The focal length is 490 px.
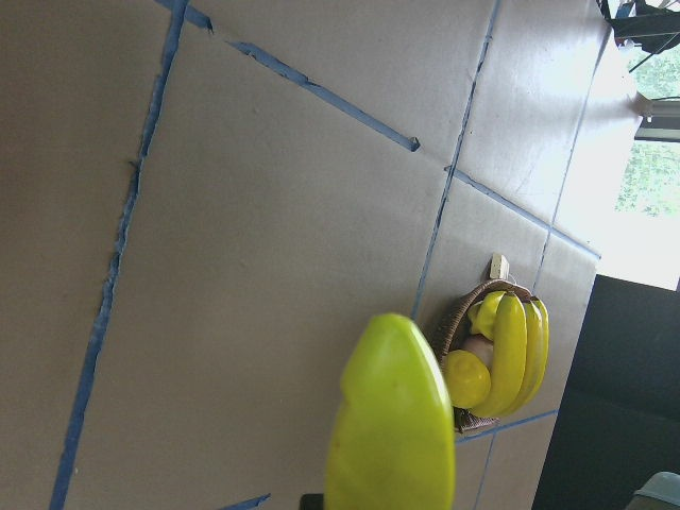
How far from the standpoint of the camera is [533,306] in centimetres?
70.8

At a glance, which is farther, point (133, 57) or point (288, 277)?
point (288, 277)

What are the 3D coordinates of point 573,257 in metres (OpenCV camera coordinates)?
(0.504, 0.000, 1.070)

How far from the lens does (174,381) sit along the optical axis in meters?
0.393

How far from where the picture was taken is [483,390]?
0.646m

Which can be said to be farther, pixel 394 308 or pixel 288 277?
pixel 394 308

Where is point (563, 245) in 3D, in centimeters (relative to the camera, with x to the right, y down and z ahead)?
(45.5, -2.4, 100.9)

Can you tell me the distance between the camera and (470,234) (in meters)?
0.705

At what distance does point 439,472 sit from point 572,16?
2.746ft

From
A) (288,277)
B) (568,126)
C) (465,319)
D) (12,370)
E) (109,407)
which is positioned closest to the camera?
(12,370)

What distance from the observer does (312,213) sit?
466 millimetres

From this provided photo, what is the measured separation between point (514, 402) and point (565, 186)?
1.540 feet

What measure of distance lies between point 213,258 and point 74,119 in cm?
14.0

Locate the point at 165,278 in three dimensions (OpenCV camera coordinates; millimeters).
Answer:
(-130, 16, 368)

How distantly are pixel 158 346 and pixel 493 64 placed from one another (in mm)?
546

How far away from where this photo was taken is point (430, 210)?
2.024 ft

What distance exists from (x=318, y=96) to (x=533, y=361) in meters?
0.475

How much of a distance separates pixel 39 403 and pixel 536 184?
77.5cm

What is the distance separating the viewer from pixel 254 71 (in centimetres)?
38.7

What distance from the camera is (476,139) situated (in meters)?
0.662

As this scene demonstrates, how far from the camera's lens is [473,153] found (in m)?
0.663

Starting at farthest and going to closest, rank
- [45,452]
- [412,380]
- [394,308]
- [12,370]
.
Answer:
1. [394,308]
2. [45,452]
3. [12,370]
4. [412,380]

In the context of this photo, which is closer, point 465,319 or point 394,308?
point 394,308
